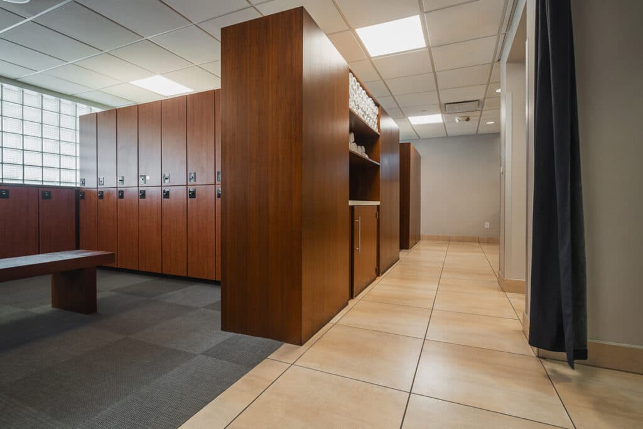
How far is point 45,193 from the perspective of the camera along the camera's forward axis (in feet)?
14.8

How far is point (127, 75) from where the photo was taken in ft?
16.1

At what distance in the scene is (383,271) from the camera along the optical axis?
4215 mm

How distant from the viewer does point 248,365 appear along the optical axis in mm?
1826

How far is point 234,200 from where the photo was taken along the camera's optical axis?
217 cm

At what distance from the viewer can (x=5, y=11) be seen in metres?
3.31

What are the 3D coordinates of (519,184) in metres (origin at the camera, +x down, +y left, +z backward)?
(-0.31, -2.06, -3.20)

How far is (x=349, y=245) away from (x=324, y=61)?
1.61 metres

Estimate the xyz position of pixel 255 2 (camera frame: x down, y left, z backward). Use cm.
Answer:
(-216, 67, -314)

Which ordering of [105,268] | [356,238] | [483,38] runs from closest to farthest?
[356,238] < [483,38] < [105,268]

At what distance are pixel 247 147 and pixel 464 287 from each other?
112 inches

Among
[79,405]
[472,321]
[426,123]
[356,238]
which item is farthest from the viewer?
[426,123]

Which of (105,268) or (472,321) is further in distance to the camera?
(105,268)

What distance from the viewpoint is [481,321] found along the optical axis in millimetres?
2467

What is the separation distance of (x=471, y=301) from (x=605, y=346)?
1253 mm

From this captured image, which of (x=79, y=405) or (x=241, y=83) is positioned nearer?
(x=79, y=405)

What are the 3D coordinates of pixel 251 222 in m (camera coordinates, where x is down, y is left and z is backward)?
(0.05, 0.48, -2.11)

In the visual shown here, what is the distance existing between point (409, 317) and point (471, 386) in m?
0.99

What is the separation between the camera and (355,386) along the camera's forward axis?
5.19 ft

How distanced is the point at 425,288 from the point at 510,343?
1391mm

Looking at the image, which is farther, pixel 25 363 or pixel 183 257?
pixel 183 257

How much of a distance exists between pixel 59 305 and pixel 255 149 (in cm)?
247

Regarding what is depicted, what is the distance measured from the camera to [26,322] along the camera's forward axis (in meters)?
2.51
